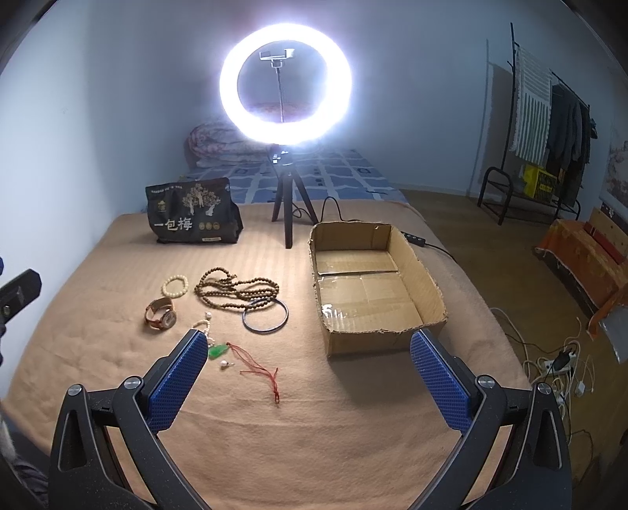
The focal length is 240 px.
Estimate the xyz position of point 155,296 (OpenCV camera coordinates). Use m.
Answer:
(-0.284, 0.067, 0.380)

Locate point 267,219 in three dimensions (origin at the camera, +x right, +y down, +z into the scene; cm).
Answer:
(-10.7, -10.7, 61.8)

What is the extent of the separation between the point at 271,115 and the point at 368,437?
0.54 metres

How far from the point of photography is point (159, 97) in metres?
0.74

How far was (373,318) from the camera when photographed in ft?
1.12

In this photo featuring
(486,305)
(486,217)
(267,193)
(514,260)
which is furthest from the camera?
(486,217)

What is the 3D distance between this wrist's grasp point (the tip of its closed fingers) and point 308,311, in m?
0.24

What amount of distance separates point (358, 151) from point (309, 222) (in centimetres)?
128.1

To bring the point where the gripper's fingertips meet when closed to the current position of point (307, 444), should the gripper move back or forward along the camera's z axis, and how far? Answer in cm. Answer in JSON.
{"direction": "forward", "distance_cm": 7.7}

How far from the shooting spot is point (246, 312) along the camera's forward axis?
362mm

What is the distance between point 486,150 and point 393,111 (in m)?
0.97

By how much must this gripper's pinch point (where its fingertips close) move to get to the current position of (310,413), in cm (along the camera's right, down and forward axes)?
(0.1, 13.9, 10.8)

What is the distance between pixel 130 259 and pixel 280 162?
1.401 ft

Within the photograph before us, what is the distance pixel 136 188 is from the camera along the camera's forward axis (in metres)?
0.73

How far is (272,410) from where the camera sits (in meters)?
0.24

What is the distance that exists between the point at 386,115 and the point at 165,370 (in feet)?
6.10

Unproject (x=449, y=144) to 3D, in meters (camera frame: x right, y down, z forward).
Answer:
(1.140, -0.938, 1.551)

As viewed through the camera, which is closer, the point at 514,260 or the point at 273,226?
the point at 273,226

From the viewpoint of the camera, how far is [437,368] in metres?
0.08

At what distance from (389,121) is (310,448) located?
1858mm

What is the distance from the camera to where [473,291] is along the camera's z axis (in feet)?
1.32

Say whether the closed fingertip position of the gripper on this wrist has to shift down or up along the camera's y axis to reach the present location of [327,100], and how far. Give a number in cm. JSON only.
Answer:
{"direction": "up", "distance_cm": 33.3}

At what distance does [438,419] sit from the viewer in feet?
0.71

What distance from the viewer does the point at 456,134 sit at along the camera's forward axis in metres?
1.49

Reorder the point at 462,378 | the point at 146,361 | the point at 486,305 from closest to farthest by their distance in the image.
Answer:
1. the point at 462,378
2. the point at 146,361
3. the point at 486,305

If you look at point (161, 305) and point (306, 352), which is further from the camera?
point (161, 305)

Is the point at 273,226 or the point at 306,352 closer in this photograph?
the point at 306,352
